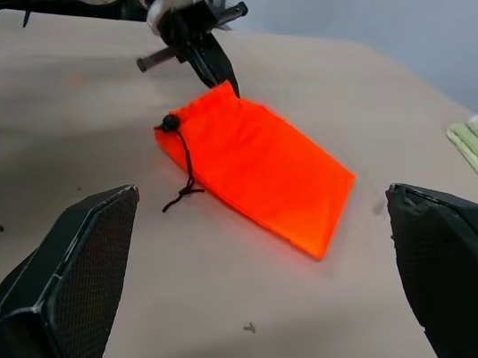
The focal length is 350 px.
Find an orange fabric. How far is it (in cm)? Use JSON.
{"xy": [254, 160], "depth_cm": 35.0}
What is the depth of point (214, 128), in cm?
36.1
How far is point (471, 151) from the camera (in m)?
0.49
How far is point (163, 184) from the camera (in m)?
0.33
